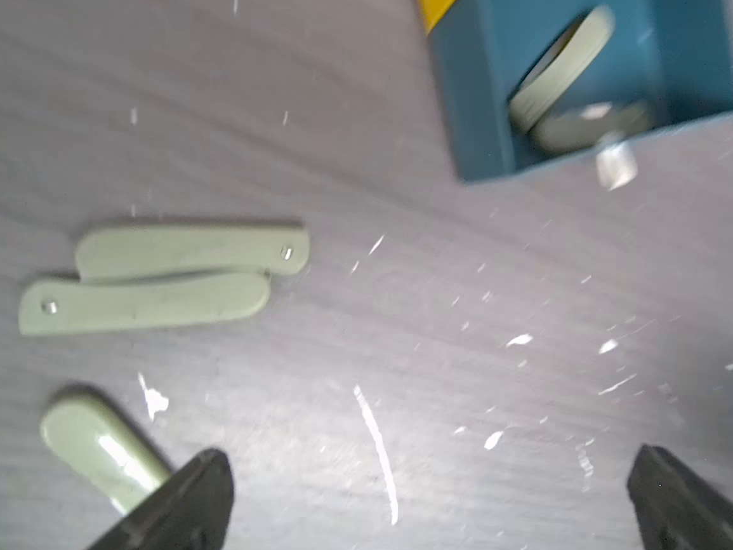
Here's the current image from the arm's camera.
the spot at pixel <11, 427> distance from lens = 0.212 m
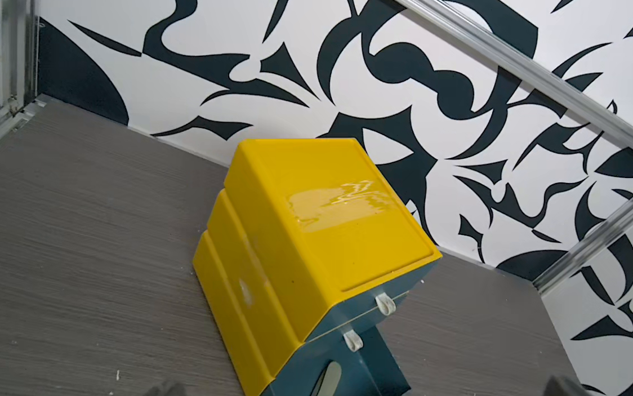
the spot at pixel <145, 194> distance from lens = 0.619 m
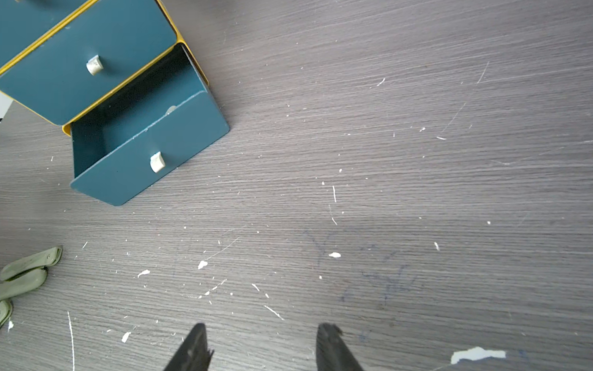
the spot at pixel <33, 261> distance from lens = 0.313 m
